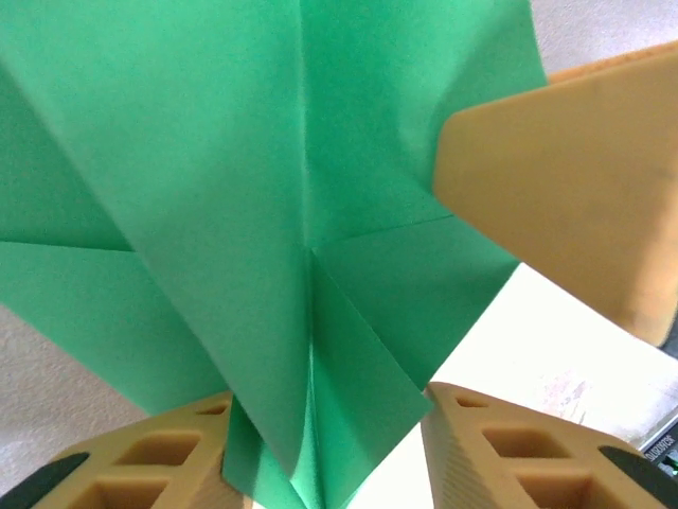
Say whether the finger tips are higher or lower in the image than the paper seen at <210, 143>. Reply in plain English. The finger tips are lower in the image.
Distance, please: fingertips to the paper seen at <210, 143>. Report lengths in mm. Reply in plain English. Distance from the claw tips to the paper seen at <210, 143> is estimated at 64 millimetres.
